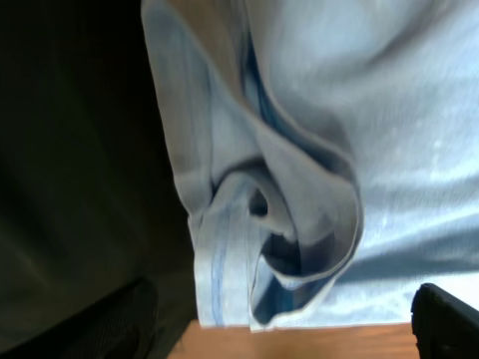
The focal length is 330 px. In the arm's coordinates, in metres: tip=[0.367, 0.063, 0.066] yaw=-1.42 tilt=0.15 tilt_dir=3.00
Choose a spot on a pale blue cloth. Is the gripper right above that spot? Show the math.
Pale blue cloth: pixel (311, 149)
Going straight down, the gripper lands at: (290, 197)
Gap right in the image ≈ 0.007 m
Gap up in the image ≈ 0.021 m
Image right, in the arm's axes = (cos(yaw), sin(yaw)) = (cos(-1.42), sin(-1.42)) = (0.150, -0.989)
Image up, in the arm's axes = (-sin(yaw), cos(yaw)) = (0.989, 0.150)
Move = gap right × image right + gap up × image up = 0.007 × (0.150, -0.989) + 0.021 × (0.989, 0.150) = (0.022, -0.004) m
Goal = tip + move = (0.367, 0.063) + (0.022, -0.004) = (0.389, 0.059) m
Length of the move = √(0.022² + (-0.004)²) = 0.022 m
Lined up (within 0.02 m)? 0.022 ≥ 0.02, so no
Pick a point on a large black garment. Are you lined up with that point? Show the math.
Large black garment: pixel (77, 217)
Going straight down, the gripper lands at: (290, 197)
Gap right in the image ≈ -0.102 m
Gap up in the image ≈ -0.020 m
Image right, in the arm's axes = (cos(yaw), sin(yaw)) = (cos(-1.42), sin(-1.42)) = (0.150, -0.989)
Image up, in the arm's axes = (-sin(yaw), cos(yaw)) = (0.989, 0.150)
Move = gap right × image right + gap up × image up = -0.102 × (0.150, -0.989) + (-0.020) × (0.989, 0.150) = (-0.035, 0.098) m
Goal = tip + move = (0.367, 0.063) + (-0.035, 0.098) = (0.332, 0.161) m
Length of the move = √((-0.035)² + 0.098²) = 0.104 m
Lined up (within 0.02 m)? 0.104 ≥ 0.02, so no
